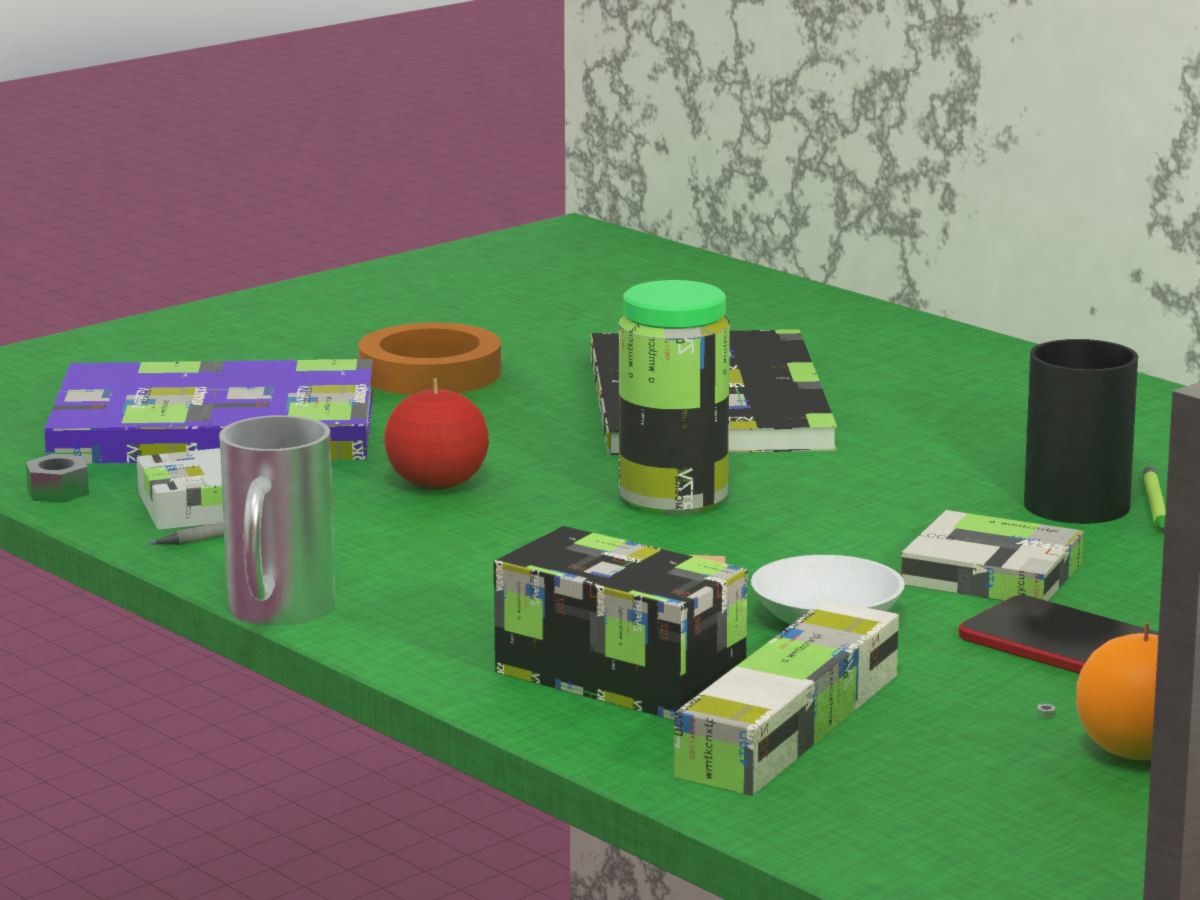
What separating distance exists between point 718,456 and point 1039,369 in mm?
219

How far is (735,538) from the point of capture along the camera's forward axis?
2.100 metres

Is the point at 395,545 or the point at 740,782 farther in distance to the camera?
the point at 395,545

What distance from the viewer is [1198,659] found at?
4.554 ft

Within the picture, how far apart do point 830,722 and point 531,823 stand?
168.5 centimetres

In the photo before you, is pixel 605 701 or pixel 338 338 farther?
pixel 338 338

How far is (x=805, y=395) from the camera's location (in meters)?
2.326

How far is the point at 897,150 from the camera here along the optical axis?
8.435 ft

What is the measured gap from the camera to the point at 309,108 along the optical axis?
6688 mm

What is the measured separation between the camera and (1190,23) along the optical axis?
7.629 feet

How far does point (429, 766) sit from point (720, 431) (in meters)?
1.534

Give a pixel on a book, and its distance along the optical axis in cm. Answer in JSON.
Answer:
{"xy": [203, 404], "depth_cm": 228.5}

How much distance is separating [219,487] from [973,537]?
0.495 m

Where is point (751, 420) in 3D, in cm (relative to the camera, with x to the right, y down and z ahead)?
(10.7, -2.1, 227.3)

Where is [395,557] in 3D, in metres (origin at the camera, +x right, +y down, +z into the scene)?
(-0.131, 0.069, 2.069)

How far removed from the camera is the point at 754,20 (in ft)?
8.726

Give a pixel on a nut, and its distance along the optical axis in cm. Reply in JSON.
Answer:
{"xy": [57, 478], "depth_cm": 216.3}

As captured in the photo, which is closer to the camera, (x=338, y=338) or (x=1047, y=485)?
(x=1047, y=485)

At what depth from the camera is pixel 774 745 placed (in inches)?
68.56
